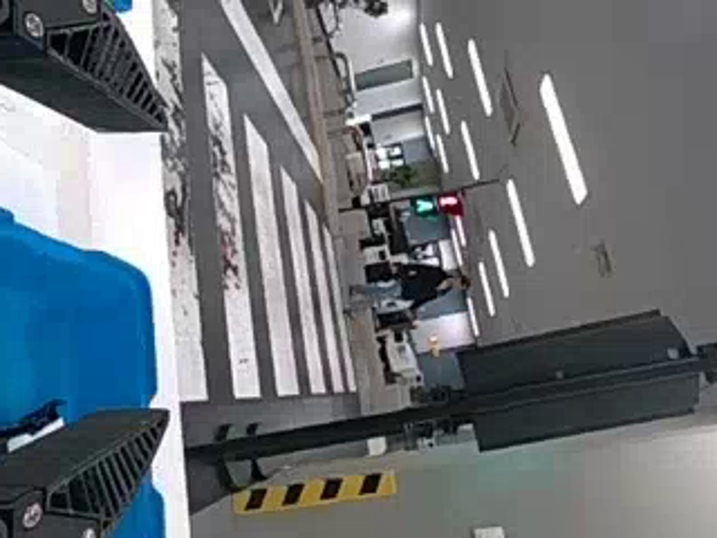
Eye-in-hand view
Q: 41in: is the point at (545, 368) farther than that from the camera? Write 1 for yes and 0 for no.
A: 1
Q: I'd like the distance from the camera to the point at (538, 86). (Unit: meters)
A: 4.960m
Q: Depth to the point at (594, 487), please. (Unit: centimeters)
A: 212.2cm
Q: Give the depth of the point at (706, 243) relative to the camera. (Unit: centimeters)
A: 280.4cm
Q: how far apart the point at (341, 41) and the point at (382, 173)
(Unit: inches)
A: 92.9in
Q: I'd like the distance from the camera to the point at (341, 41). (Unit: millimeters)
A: 8288mm
